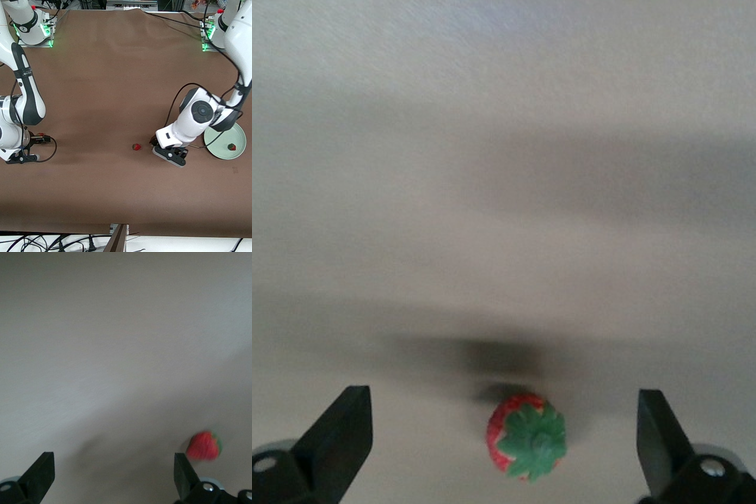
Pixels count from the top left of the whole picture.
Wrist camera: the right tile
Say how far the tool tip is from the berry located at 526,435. 21 millimetres.
